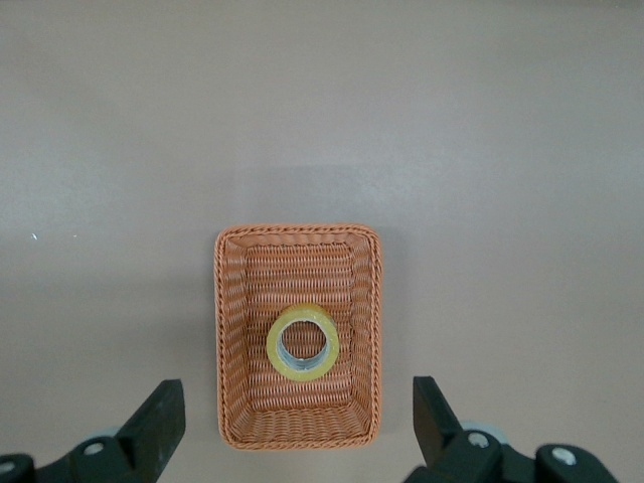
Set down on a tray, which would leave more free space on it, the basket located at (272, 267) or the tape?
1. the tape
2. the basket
1. the tape
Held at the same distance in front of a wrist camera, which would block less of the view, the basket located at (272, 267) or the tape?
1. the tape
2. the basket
1. the tape
